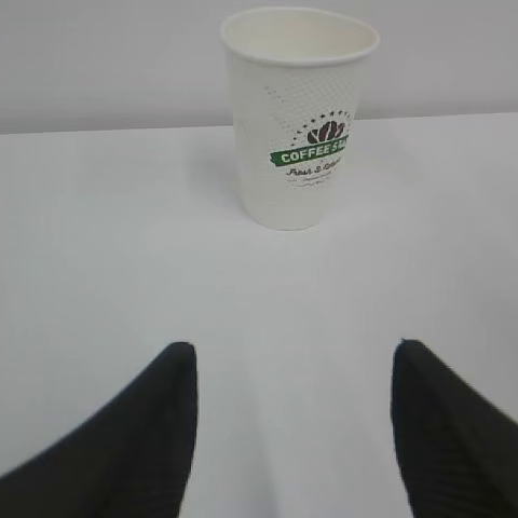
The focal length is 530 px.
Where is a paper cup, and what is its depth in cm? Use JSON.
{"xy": [302, 119], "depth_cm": 28.6}
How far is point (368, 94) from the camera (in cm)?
48.8
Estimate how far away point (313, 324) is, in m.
0.283
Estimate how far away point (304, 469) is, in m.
0.220
